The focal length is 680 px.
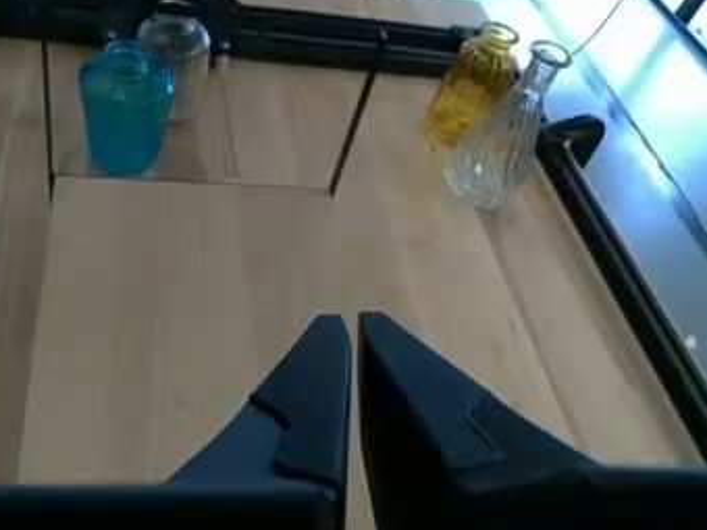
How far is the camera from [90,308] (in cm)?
38.7

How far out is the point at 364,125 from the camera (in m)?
0.65

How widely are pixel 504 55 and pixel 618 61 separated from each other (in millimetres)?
2585

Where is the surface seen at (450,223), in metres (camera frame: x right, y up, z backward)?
(0.081, 0.036, -0.594)

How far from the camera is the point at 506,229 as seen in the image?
61.0 centimetres

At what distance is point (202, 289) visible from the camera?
0.42 m

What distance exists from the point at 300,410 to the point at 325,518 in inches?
1.39

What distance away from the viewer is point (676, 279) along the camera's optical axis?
206.9 centimetres

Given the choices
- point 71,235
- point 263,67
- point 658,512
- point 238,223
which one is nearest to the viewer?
point 658,512

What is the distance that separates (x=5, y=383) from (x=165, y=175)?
0.695 feet

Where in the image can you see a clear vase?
(175, 50)

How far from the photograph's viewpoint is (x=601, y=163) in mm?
2376

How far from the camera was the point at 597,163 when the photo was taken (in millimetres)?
2369

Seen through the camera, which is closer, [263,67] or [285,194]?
[285,194]

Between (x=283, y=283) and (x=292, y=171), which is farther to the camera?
(x=292, y=171)

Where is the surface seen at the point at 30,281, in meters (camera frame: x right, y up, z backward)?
(-0.217, -0.011, -0.438)

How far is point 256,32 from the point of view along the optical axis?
27.14 inches

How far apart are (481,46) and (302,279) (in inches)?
12.03
